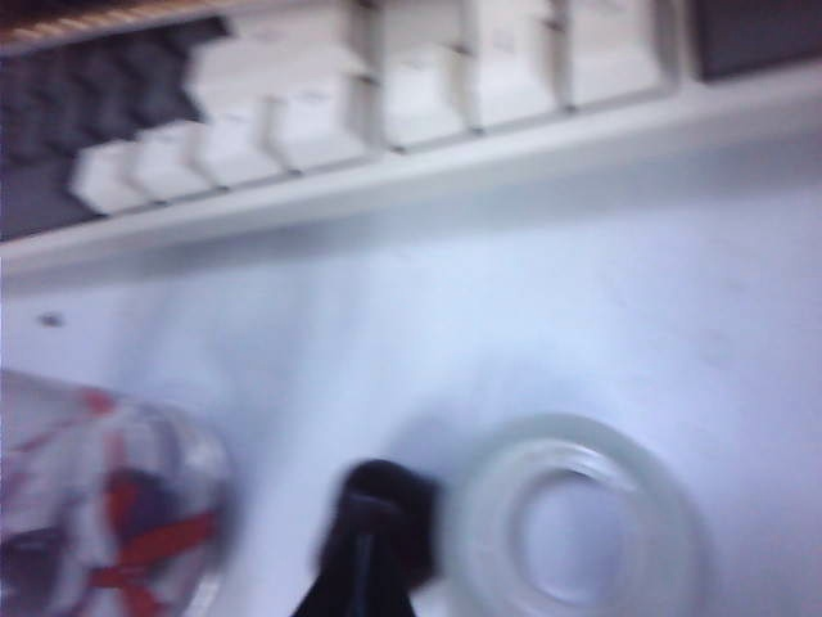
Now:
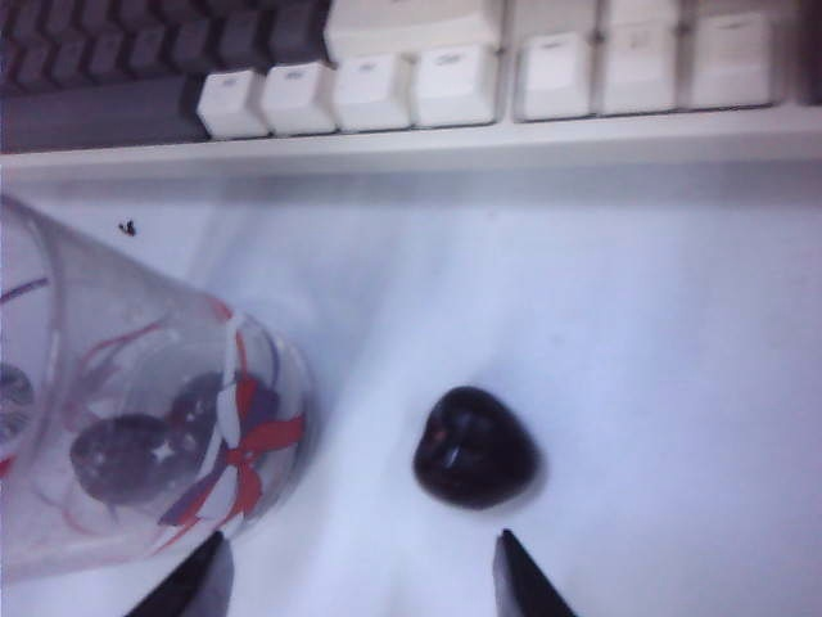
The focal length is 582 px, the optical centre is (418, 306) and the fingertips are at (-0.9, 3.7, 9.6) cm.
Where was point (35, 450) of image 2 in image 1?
out of view
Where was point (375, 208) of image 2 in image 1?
[285, 265]
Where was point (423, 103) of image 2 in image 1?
[294, 147]
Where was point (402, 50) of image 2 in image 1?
[269, 95]
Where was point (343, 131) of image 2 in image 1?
[229, 188]
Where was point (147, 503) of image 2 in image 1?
out of view
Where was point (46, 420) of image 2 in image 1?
out of view
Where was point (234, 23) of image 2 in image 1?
[110, 93]
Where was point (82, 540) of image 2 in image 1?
out of view
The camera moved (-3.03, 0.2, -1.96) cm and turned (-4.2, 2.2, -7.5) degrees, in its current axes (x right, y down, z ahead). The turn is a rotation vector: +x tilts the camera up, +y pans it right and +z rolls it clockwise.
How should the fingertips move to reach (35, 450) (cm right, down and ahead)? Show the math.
In image 1: out of view, so can't triangulate
Depth by eye ≈ 9.7 cm
Right of the camera = (x - centre x) · depth / focal length = (35 - 418) · 9.7 / 582 = -6.4 cm
Down from the camera = (y - centre y) · depth / focal length = (450 - 306) · 9.7 / 582 = 2.4 cm
From the fingertips = (right, down, depth) - fingertips = (-6.4, 2.4, 9.7) - (-0.9, 3.7, 9.6) = (-5.5, -1.3, 0.1) cm
Would closing now pinch that exact spot? no
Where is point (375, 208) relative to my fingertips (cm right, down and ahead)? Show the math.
In image 1: (285, 265)
Lens distortion: small
Corrected for the turn = (285, 265) rotated by (4.2, -2.2, 7.5) degrees = (269, 202)
Parallax in x = 269 - 375 = -106 px
Pixels from centre = 269 - 418 = -149 px
Depth = (focal length · move right - pixels from centre · move ahead) / parallax = (582 · (-3.03) - (-149) · (-1.96)) / (-106) = (-1763.46 - 292.04) / (-106) = -2055.5 / (-106) = 19.4 cm
Right of the camera = (x - centre x) · depth / focal length = (375 - 418) · 19.4 / 582 = -1.4 cm
Down from the camera = (y - centre y) · depth / focal length = (208 - 306) · 19.4 / 582 = -3.3 cm
From the fingertips = (right, down, depth) - fingertips = (-1.4, -3.3, 19.4) - (-0.9, 3.7, 9.6) = (-0.5, -7.0, 9.8) cm
Would closing now pinch that exact spot? no
